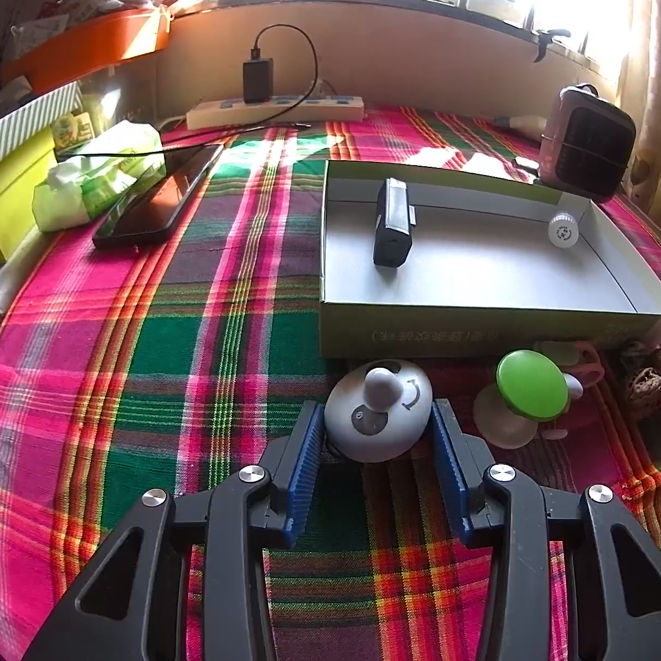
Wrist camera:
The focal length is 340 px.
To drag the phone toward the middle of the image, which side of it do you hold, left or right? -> right
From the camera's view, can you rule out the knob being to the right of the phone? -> no
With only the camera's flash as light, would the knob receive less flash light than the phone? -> no
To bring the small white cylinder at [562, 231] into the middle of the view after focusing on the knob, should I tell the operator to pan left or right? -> right
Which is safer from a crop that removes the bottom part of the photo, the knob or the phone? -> the phone
